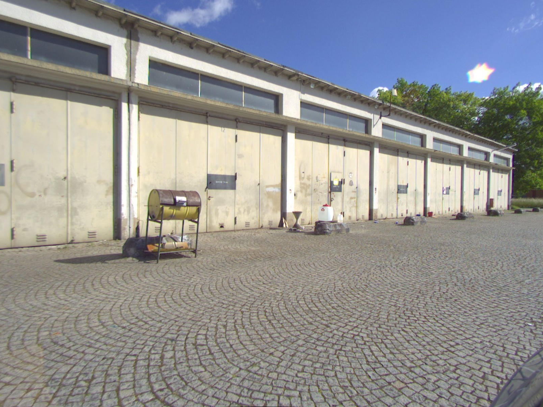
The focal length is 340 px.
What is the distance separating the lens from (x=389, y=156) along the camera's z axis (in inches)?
699

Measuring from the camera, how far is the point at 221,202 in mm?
10826

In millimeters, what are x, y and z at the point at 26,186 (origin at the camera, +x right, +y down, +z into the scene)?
(-5467, -369, 7353)

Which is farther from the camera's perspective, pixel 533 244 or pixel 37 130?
pixel 533 244

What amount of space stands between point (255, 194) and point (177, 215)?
5.37 m

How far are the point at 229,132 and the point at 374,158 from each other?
28.1ft

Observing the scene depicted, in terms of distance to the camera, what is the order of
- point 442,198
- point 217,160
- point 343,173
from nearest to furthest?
point 217,160 → point 343,173 → point 442,198

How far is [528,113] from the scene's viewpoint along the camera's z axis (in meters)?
34.8

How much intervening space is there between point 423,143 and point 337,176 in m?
8.78

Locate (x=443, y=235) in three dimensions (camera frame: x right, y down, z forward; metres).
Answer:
(5.55, 0.99, 11.13)

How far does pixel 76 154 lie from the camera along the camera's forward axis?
797cm

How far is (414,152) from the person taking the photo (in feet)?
64.2

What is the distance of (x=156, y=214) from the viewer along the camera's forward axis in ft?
20.6

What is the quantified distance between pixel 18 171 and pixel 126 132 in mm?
2541

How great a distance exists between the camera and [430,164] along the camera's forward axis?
20.7 m

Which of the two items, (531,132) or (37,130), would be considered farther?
(531,132)

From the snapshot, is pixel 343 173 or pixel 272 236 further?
pixel 343 173

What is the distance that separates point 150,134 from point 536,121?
3886 centimetres

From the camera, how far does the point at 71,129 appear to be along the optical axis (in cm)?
789

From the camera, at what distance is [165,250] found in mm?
6356

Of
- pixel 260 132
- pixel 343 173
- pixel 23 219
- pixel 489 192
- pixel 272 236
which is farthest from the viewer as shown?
pixel 489 192

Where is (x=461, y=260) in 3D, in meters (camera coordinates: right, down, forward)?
(4.03, 1.17, 7.29)

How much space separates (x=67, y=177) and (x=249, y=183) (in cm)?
554
